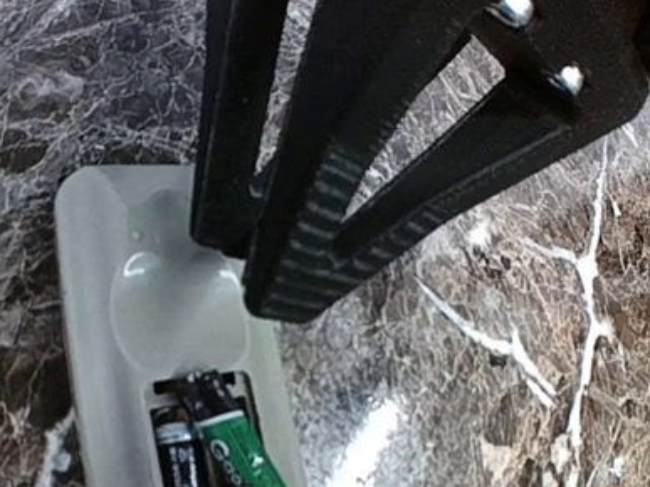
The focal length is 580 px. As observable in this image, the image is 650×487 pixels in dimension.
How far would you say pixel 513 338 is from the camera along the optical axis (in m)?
0.198

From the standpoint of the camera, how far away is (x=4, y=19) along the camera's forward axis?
0.491 ft

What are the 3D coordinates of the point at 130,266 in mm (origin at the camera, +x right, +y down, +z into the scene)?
(-42, 5, 119)

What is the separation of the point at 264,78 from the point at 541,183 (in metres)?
0.182

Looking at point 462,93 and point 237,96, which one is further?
point 462,93

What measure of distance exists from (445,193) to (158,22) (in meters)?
0.128

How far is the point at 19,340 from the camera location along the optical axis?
0.119 meters

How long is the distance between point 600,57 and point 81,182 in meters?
0.109

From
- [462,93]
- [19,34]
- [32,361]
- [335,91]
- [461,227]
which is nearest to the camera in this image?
[335,91]

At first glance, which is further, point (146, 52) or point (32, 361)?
point (146, 52)

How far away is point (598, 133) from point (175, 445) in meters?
0.100

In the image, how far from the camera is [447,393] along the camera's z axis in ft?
0.571

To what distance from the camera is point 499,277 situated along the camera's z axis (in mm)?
206

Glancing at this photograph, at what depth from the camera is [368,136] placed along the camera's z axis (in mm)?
76

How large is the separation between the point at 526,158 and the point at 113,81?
0.122 m

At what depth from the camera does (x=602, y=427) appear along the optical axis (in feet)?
0.675

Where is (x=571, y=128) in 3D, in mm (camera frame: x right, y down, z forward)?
(42, -19, 91)

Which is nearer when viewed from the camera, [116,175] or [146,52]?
[116,175]

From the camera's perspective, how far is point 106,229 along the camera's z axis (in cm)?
12.1

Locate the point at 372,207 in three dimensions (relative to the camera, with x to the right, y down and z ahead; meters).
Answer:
(0.008, -0.006, 0.100)

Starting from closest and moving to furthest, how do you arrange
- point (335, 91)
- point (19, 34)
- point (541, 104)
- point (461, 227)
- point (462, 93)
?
point (335, 91) < point (541, 104) < point (19, 34) < point (461, 227) < point (462, 93)

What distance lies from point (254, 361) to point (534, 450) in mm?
117

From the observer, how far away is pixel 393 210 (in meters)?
0.098
